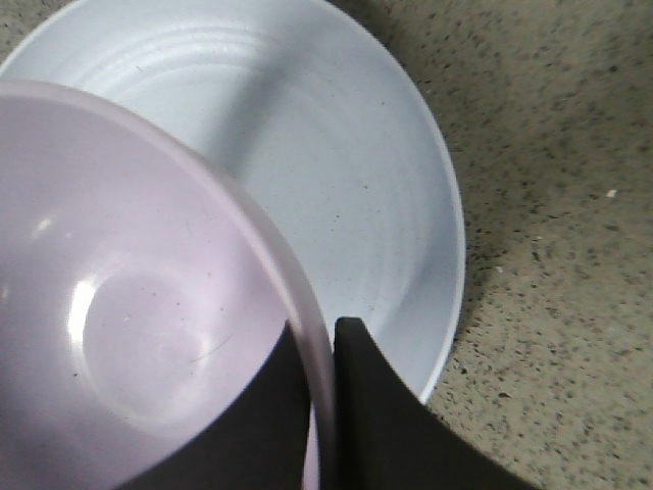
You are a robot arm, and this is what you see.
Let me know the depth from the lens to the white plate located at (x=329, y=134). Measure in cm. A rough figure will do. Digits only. 21
